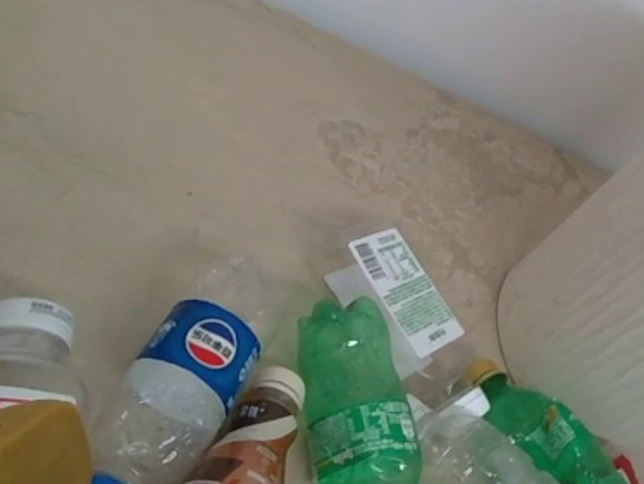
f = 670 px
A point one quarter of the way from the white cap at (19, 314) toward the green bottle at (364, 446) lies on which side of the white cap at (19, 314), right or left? Right.
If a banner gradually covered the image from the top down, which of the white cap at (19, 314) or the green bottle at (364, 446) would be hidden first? The white cap.
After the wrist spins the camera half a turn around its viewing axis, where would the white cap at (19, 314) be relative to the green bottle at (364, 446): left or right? Right.
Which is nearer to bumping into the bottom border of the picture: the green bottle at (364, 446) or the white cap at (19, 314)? The green bottle.
